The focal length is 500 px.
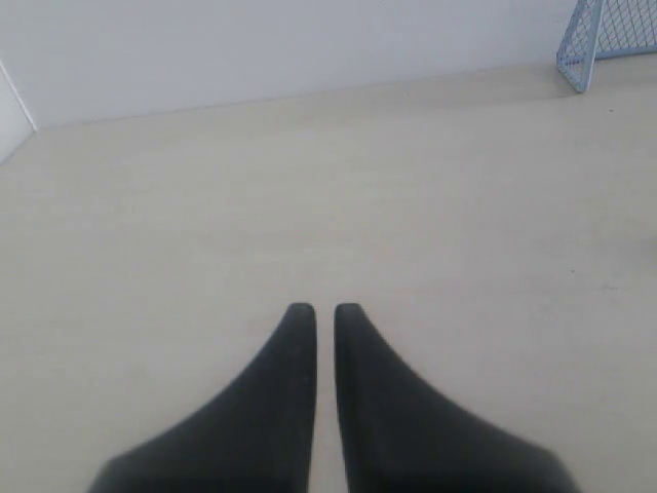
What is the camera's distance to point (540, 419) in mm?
272

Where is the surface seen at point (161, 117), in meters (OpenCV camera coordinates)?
(-0.226, -0.145, 0.696)

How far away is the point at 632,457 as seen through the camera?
249mm

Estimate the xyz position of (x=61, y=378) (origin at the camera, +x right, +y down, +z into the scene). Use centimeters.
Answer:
(-18.0, 10.5, 34.7)

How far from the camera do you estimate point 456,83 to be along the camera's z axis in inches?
25.06

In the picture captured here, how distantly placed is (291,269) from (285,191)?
11.5 centimetres

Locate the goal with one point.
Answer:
(606, 35)

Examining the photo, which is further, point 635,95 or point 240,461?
point 635,95

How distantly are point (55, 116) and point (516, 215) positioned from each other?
0.63 meters

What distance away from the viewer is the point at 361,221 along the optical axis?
0.44 meters

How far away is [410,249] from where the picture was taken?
39.7cm

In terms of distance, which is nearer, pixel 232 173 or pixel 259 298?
pixel 259 298

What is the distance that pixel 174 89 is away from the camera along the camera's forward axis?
26.91 inches

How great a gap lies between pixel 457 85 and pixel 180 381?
48.2 cm

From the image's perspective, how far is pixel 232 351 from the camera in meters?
0.34

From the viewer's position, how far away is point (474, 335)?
0.32m

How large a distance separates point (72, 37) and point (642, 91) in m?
0.67

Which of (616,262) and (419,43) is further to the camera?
(419,43)
